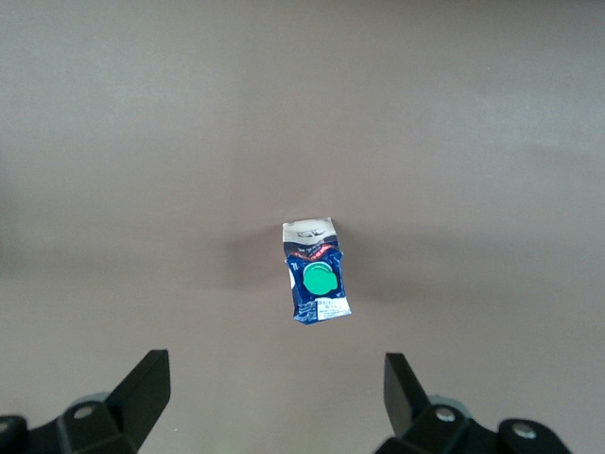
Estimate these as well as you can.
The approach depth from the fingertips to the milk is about 0.218 meters.
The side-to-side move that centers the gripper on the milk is 0.025 meters right.
